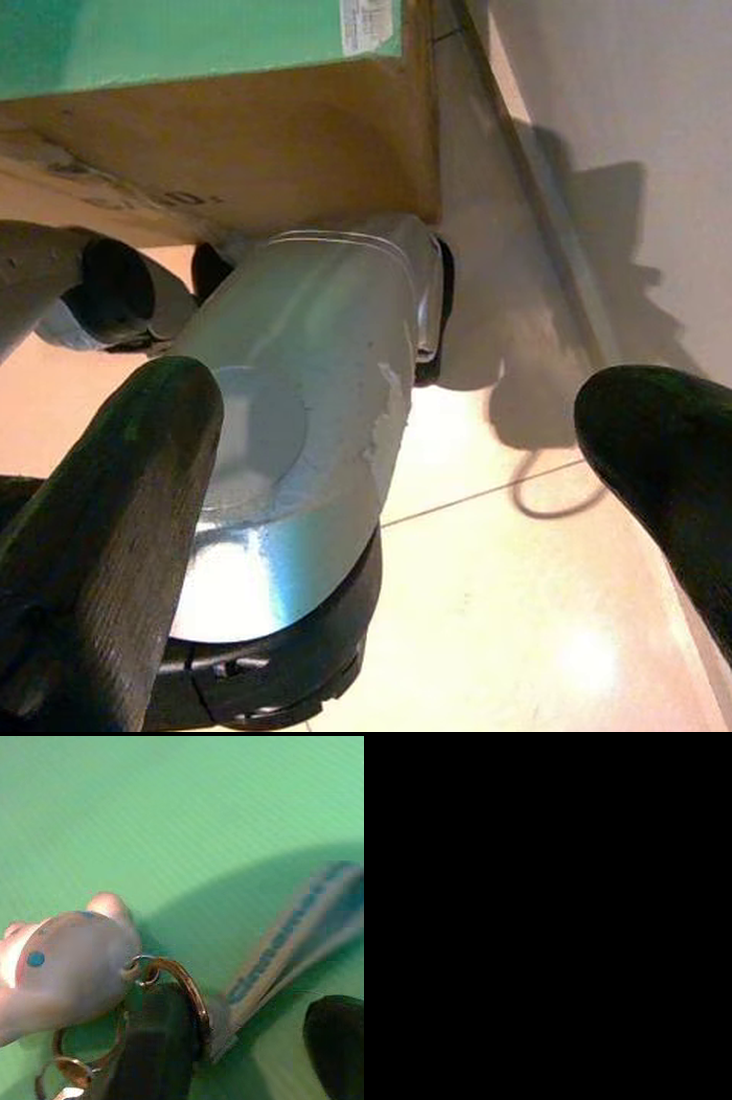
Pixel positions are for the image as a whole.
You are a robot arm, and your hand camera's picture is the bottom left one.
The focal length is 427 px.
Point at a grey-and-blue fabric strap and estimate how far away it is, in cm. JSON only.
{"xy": [306, 931], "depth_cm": 10.5}
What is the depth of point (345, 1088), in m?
0.08
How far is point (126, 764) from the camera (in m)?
0.18
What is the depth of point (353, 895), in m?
0.11
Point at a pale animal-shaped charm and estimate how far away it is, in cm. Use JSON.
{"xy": [49, 972], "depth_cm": 9.8}
